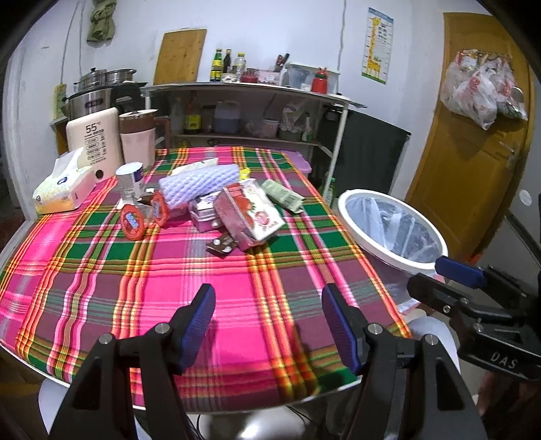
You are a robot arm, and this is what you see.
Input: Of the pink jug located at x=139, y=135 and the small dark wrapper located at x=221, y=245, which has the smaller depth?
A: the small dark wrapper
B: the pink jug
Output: A: the small dark wrapper
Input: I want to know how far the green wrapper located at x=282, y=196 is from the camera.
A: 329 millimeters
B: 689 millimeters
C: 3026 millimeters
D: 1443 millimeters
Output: A: 329 millimeters
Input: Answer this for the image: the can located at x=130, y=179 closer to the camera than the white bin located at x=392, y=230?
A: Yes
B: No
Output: A: Yes
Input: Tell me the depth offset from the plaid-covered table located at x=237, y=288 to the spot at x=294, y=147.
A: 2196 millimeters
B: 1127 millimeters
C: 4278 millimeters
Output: B: 1127 millimeters
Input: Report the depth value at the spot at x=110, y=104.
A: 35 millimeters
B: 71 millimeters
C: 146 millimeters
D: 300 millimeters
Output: D: 300 millimeters
